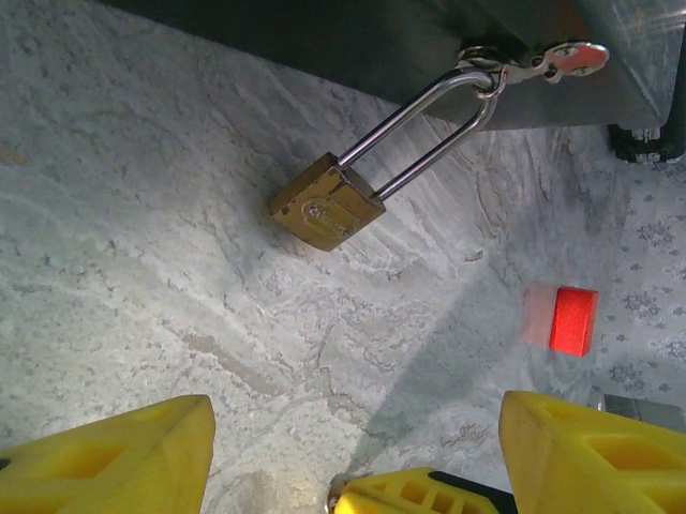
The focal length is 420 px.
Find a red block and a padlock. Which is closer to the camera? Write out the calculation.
Red block: at (577, 304), depth ≈ 38.9 cm
Padlock: at (329, 202), depth ≈ 12.6 cm
Compare the depths: 12.6 < 38.9
Answer: padlock
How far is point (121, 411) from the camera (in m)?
0.109
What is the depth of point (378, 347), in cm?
19.2
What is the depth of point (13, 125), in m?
0.084
